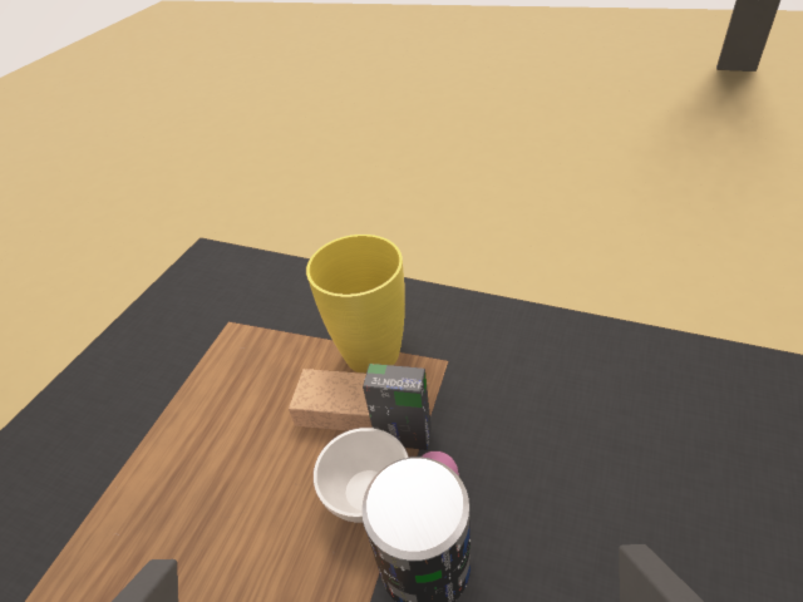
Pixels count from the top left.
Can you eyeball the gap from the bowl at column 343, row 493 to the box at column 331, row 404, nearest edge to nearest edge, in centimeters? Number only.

2.0

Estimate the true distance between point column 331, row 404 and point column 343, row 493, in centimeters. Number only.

8.5

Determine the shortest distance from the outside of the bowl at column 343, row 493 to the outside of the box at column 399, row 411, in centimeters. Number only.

0.7

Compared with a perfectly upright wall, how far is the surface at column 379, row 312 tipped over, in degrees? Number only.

3

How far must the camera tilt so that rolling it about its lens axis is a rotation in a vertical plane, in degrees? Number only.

43

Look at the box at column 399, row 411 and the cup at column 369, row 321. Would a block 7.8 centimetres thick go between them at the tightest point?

No

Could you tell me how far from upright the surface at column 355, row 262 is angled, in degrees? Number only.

3

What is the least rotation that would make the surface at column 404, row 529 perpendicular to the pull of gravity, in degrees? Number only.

0

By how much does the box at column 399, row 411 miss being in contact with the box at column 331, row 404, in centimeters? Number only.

0.4

